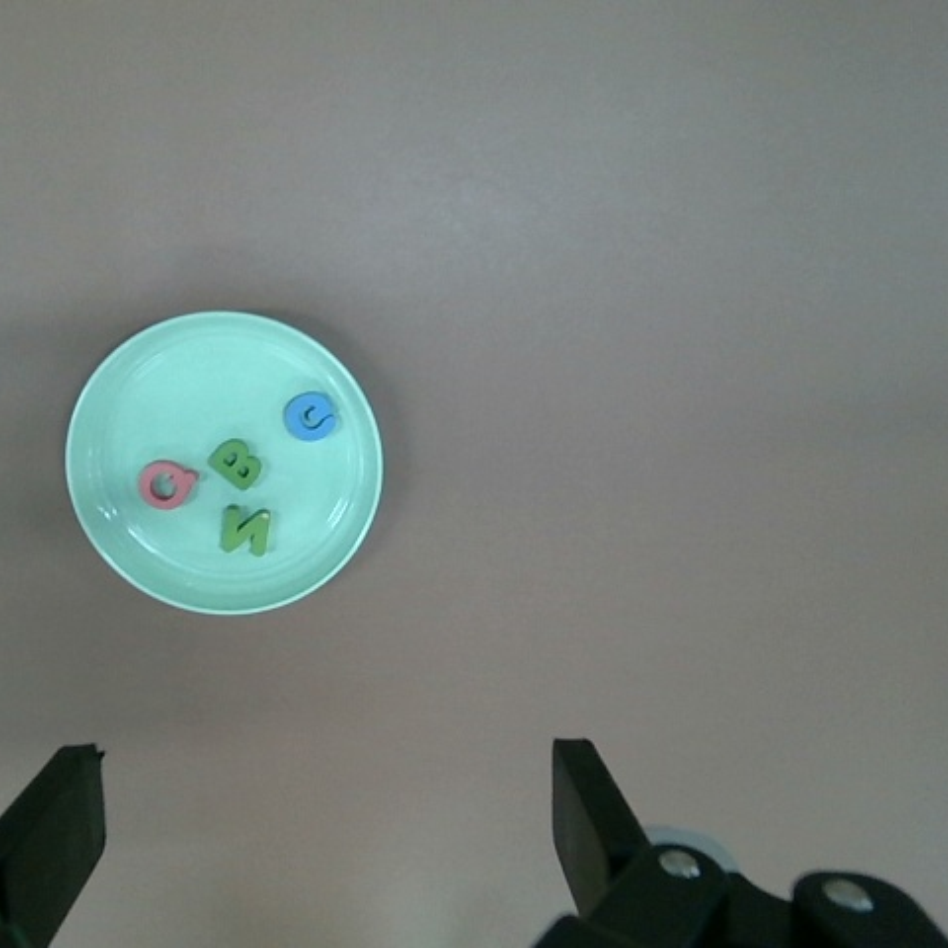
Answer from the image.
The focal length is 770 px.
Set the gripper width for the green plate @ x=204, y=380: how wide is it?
19.8 cm
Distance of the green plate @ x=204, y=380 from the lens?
48.9 cm
